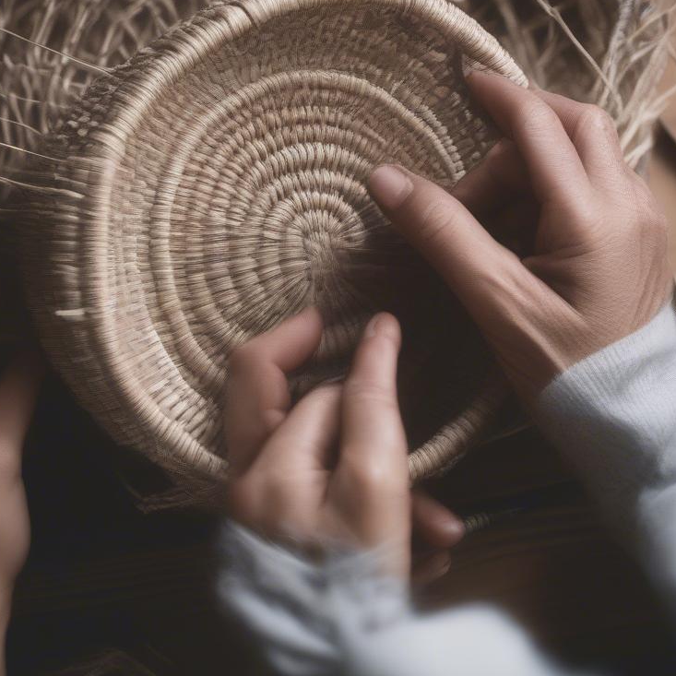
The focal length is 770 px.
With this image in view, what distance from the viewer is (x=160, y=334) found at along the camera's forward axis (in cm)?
44

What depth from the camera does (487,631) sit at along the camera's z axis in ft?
1.14

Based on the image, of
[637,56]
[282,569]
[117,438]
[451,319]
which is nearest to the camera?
[282,569]

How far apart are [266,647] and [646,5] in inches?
22.4

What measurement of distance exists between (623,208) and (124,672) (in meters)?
0.47

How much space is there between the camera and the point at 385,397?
1.26 ft

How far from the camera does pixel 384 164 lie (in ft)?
1.62

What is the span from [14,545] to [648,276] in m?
0.41

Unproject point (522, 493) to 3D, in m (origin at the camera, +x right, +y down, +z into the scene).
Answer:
(0.15, 0.13, 0.64)

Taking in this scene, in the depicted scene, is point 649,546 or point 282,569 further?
point 649,546

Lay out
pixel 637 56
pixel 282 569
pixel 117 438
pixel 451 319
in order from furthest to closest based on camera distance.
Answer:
pixel 637 56 → pixel 451 319 → pixel 117 438 → pixel 282 569

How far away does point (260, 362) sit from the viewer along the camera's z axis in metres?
0.42

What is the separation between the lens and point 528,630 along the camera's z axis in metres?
0.62

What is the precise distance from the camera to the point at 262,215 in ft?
1.55

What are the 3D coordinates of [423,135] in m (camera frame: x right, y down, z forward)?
(0.06, -0.13, 0.50)

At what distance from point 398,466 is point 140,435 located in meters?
0.15

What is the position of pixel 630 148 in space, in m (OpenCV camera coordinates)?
(0.24, -0.16, 0.64)

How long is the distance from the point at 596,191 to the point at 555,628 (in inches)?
14.4

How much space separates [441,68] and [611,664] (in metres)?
0.47

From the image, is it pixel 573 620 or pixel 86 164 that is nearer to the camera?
pixel 86 164

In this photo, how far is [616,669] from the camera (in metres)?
0.61

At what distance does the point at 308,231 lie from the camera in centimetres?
48

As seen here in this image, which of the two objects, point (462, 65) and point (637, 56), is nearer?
point (462, 65)
